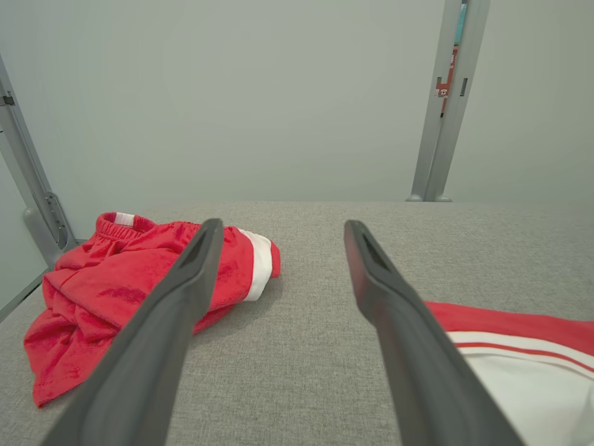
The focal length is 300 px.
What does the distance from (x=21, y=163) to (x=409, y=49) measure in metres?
0.912

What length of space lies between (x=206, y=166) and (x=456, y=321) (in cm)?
63.2

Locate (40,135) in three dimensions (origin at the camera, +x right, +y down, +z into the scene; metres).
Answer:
(-0.645, -0.221, 0.687)

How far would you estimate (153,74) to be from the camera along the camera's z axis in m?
0.616

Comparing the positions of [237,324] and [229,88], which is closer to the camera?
[237,324]

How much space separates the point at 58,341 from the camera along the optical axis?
0.218 metres

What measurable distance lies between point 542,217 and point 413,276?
23.9cm

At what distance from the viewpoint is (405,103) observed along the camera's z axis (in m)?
0.644

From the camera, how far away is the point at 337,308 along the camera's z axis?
0.848 feet

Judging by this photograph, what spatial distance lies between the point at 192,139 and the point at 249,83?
18.9cm

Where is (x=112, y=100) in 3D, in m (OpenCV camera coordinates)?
(-0.423, -0.283, 0.644)

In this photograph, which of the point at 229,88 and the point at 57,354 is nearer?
the point at 57,354

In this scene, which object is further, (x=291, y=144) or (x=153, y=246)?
(x=291, y=144)

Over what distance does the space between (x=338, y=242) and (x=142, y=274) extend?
20.3cm

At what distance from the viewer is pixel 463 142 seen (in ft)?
2.246

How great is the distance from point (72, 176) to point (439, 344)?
934 millimetres

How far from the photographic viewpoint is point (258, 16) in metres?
0.563

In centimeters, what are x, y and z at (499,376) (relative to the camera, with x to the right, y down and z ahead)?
(13.0, 9.9, 20.4)

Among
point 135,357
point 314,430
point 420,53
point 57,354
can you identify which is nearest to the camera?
point 135,357

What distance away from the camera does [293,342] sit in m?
0.232

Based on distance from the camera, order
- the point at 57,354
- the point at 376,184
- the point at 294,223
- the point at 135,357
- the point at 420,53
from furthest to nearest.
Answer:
the point at 376,184, the point at 420,53, the point at 294,223, the point at 57,354, the point at 135,357

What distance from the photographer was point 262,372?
21.1cm

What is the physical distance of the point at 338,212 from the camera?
41.1cm
